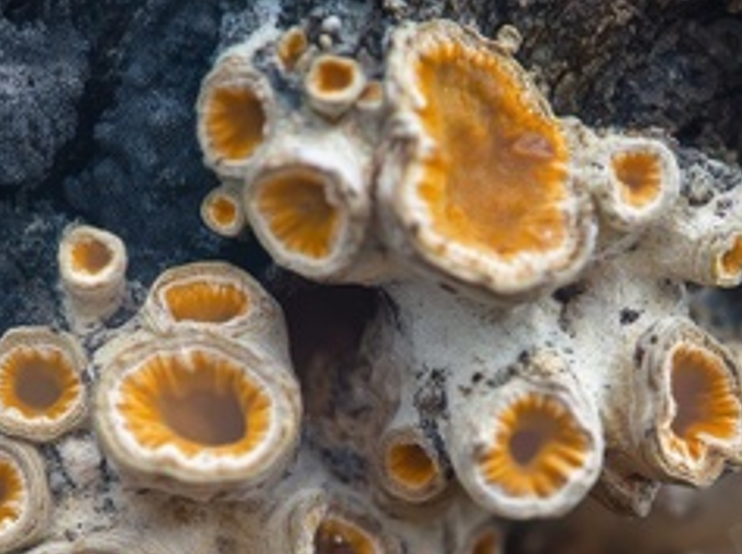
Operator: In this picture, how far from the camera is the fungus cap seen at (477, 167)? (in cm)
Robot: ~13.1 centimetres.
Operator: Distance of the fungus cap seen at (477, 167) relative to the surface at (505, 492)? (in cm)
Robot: ~1.9 centimetres.
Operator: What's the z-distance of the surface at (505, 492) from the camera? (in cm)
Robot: ~13.2 centimetres.
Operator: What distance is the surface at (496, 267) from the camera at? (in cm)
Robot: ~12.9 centimetres.
